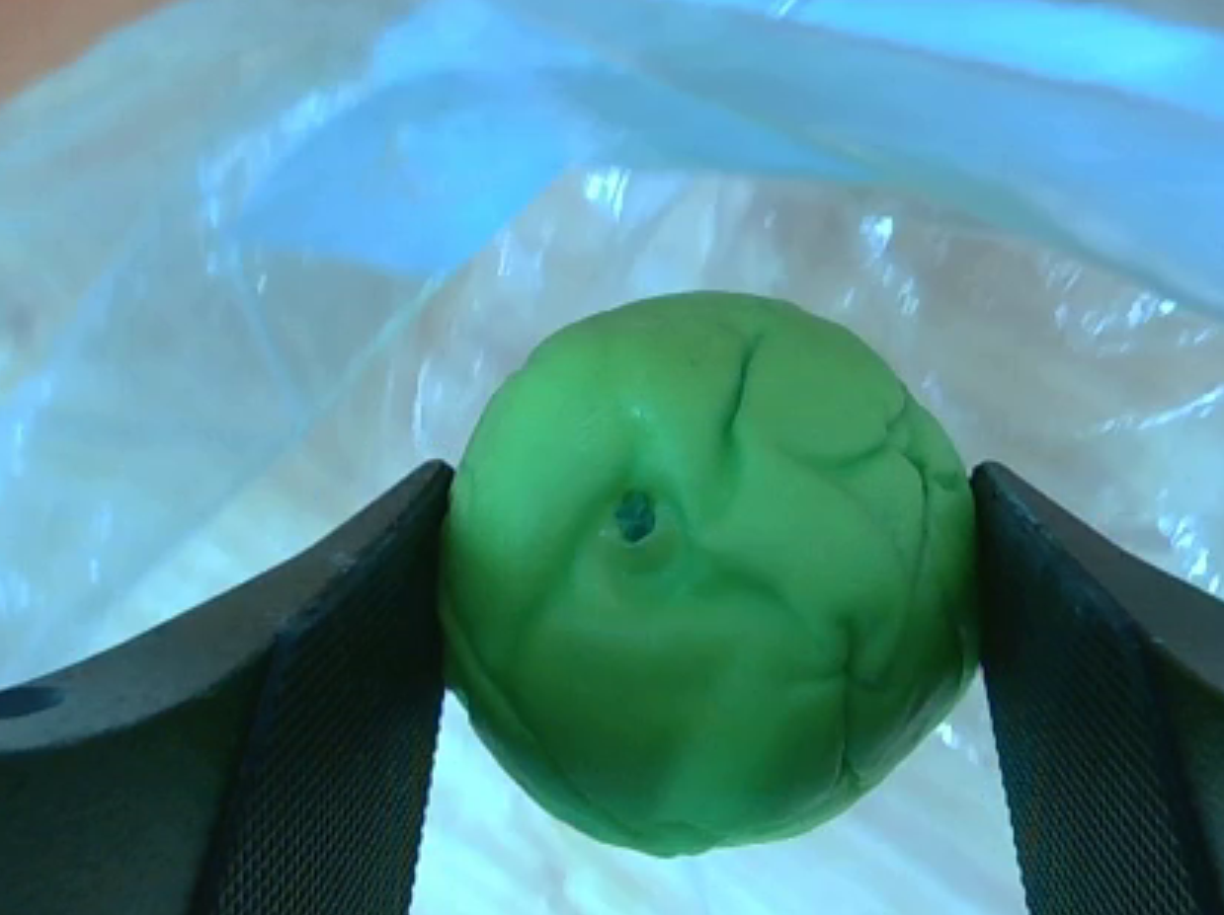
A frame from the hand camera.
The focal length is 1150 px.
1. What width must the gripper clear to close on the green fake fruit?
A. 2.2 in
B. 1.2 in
A
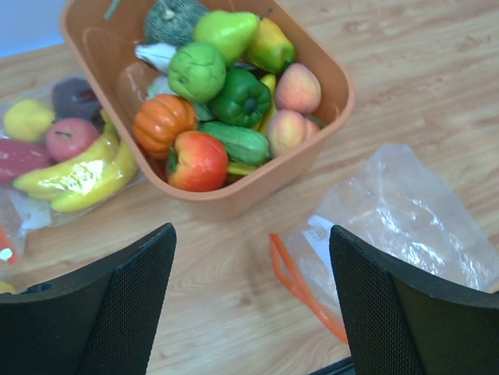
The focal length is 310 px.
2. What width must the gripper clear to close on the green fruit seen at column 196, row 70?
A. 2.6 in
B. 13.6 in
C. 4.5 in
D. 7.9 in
A
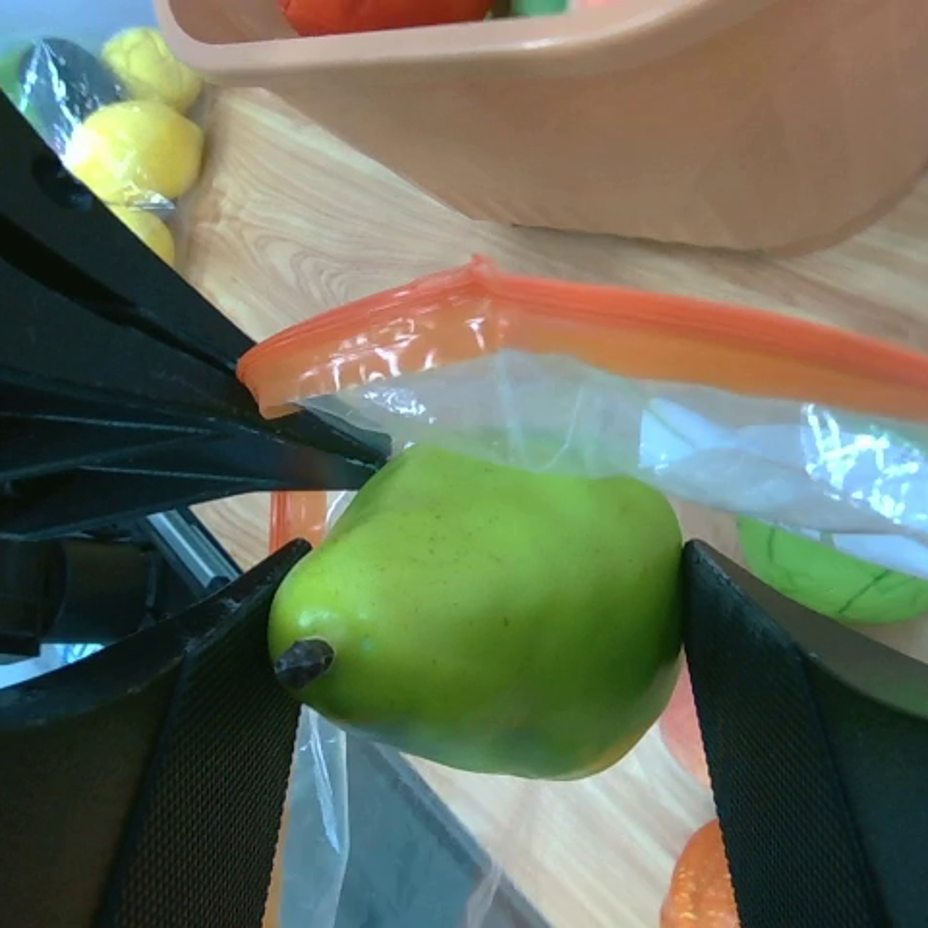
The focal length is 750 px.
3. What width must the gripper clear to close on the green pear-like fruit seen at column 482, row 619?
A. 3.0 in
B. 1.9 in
B
